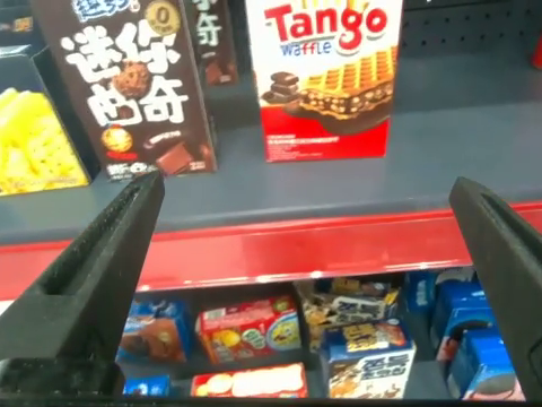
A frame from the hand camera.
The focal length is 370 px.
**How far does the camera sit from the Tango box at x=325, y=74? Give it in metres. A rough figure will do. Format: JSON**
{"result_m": 0.25}

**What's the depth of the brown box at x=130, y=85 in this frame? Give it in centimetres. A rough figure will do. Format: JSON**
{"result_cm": 25}

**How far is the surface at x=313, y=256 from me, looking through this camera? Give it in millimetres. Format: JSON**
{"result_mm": 258}

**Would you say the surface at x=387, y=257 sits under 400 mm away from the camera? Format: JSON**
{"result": true}

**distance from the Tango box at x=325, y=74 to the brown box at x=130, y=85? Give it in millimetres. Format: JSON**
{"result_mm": 133}

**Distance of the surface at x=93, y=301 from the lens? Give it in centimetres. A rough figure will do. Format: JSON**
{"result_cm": 8}

